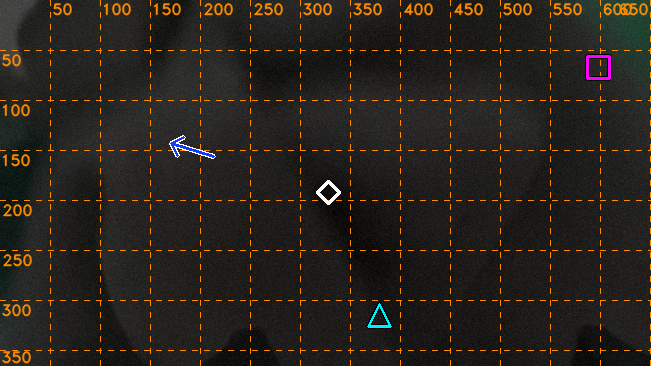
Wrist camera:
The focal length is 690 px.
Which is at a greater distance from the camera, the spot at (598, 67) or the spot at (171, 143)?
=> spot at (598, 67)
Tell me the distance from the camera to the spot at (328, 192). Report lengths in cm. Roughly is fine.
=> 15
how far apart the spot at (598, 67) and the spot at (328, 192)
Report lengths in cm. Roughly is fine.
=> 8
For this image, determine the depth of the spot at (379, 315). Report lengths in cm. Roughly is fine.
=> 16
